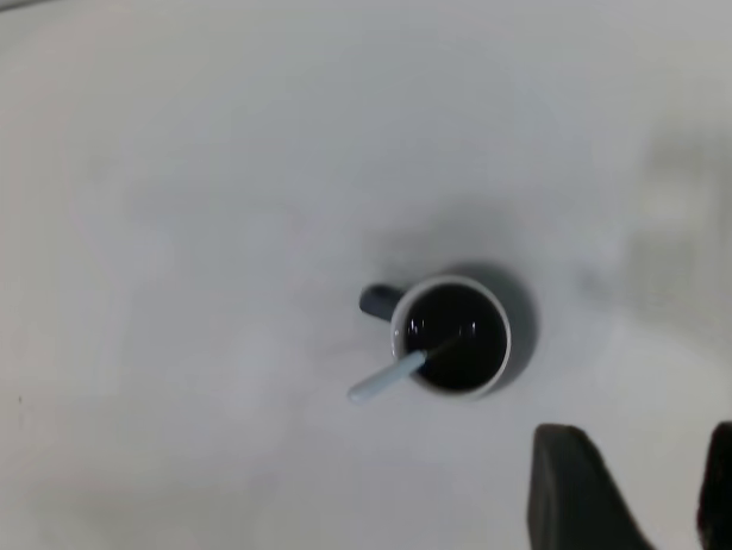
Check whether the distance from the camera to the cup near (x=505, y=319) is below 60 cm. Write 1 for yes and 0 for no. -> 1
